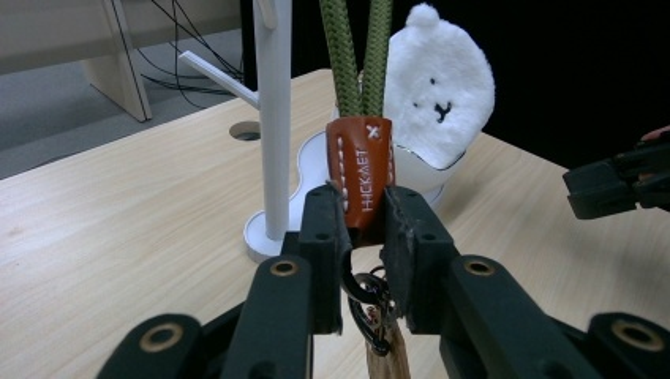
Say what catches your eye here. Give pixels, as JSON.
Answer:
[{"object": "wooden tag", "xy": [378, 327]}]

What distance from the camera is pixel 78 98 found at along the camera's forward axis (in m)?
1.712

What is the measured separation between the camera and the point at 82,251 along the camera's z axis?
28.1 cm

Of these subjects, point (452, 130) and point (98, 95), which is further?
point (98, 95)

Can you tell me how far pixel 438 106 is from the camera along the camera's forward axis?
1.026 ft

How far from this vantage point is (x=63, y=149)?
1.415 metres

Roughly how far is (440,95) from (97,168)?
357mm

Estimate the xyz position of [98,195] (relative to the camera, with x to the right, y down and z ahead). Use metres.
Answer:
(-0.230, 0.005, 0.331)

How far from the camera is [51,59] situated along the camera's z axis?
4.129 feet

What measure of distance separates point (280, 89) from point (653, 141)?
12.83 inches

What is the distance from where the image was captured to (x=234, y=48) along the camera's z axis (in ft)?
6.823

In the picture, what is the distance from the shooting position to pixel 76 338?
0.229 m

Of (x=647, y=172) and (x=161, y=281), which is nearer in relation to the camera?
(x=161, y=281)

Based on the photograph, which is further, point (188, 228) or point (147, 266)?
point (188, 228)

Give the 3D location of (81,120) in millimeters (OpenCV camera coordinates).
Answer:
(-1172, -319, 1571)

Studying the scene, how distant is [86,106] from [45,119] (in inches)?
6.89

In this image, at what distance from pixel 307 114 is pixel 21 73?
2195 mm

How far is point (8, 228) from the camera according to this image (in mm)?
292
